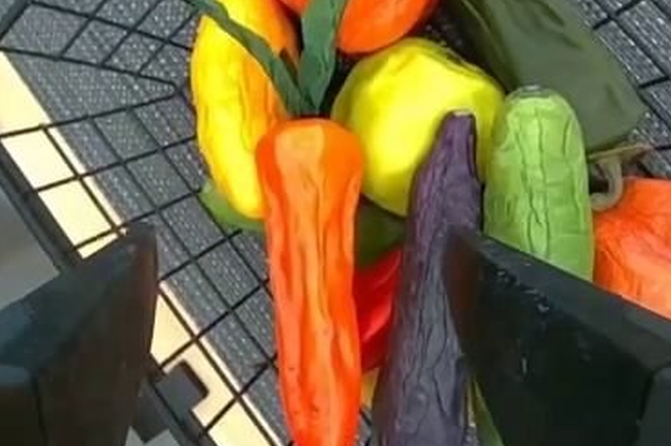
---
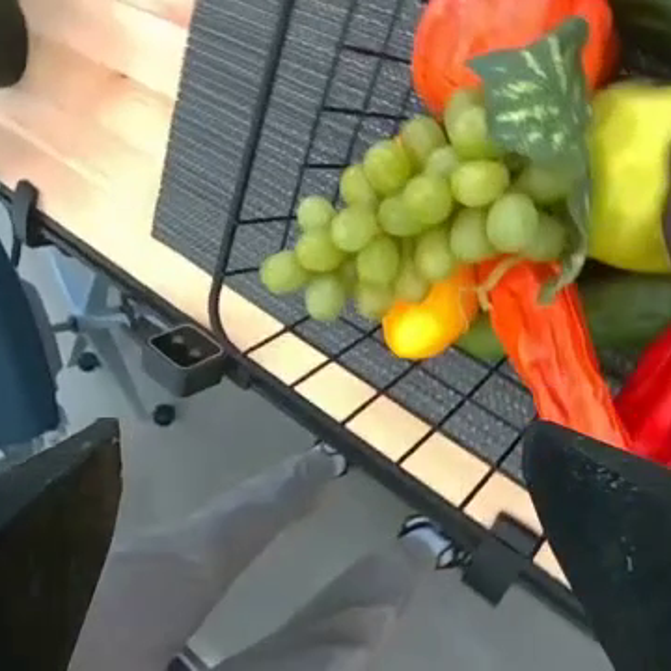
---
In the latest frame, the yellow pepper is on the right.
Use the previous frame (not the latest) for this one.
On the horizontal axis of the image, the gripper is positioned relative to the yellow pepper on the right.
